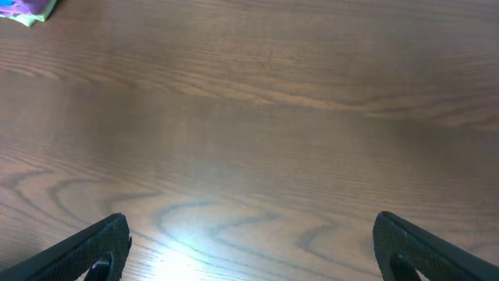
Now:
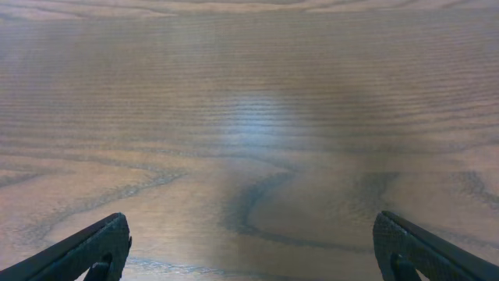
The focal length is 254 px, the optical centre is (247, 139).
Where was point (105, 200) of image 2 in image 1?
[241, 222]
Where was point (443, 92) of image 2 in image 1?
[434, 193]
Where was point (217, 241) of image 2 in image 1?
[293, 252]
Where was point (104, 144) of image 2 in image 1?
[239, 191]
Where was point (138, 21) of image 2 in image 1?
[253, 106]
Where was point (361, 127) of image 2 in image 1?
[377, 207]
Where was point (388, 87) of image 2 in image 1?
[401, 183]
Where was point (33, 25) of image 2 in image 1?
[191, 100]
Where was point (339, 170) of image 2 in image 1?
[359, 229]
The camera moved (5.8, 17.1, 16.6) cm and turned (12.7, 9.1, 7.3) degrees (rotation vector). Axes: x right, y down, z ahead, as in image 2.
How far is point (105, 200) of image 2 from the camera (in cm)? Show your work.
In image 1: (241, 222)
Lens distortion: small
Without the rotation = (241, 222) rotated by (-12.7, -9.1, -7.3) degrees = (213, 295)
Shift in x = 213 − 105 = 108 px
Pixels from centre = 213 − 247 = -34 px
Depth = (focal length × move right − pixels from centre × move ahead) / shift = (254 × 5.8 − (-34) × 16.6) / 108 = (1473.2 − (-564.4)) / 108 = 2037.6 / 108 = 18.9 cm
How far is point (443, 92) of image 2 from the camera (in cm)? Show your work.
In image 1: (434, 193)
Lens distortion: small
Without the rotation = (434, 193) rotated by (-12.7, -9.1, -7.3) degrees = (395, 225)
Shift in y = 225 − 92 = 133 px
Pixels from centre = 225 − 139 = 86 px
Depth = (focal length × move down − pixels from centre × move ahead) / shift = (254 × 17.1 − 86 × 16.6) / 133 = (4343.4 − 1427.6) / 133 = 2915.8 / 133 = 21.9 cm
